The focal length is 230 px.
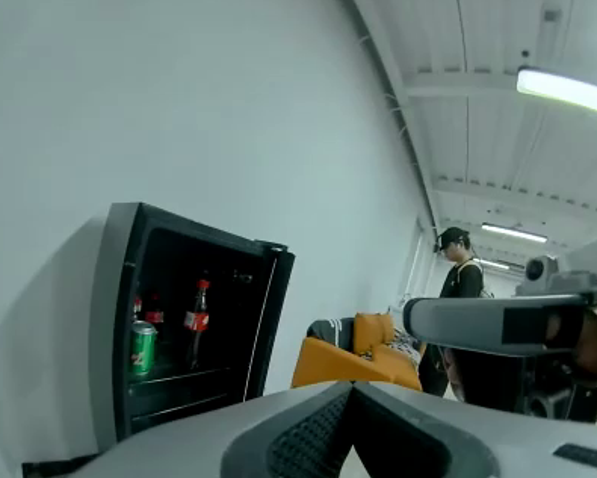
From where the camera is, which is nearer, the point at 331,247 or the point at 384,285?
the point at 331,247

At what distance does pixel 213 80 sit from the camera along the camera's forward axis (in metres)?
0.813

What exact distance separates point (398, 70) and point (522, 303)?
207.4cm

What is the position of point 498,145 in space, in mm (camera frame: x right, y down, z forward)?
(2062, -1100, 1831)

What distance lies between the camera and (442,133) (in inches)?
84.47

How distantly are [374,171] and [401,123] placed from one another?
2.701 feet

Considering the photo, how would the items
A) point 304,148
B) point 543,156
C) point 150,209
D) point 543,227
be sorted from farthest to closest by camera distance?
1. point 543,227
2. point 543,156
3. point 304,148
4. point 150,209

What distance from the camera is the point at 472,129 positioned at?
1846mm

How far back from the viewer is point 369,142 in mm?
1774

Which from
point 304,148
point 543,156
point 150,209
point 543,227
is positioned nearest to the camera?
point 150,209

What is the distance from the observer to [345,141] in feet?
4.999

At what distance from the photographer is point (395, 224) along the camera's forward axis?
251.0cm

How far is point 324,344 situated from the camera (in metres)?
1.423

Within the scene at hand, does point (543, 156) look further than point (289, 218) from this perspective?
Yes

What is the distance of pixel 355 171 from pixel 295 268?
2.931 feet

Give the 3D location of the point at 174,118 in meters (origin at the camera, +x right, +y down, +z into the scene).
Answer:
(-0.438, -0.421, 0.745)

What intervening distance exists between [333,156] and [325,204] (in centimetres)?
31.8

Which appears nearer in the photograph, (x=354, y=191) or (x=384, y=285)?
(x=354, y=191)

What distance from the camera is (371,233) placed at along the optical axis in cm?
205.5

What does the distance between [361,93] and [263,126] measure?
3.280 ft

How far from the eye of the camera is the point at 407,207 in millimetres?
2765

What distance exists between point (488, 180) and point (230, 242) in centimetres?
335.3

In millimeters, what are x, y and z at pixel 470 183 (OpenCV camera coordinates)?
(2401, -878, 2679)
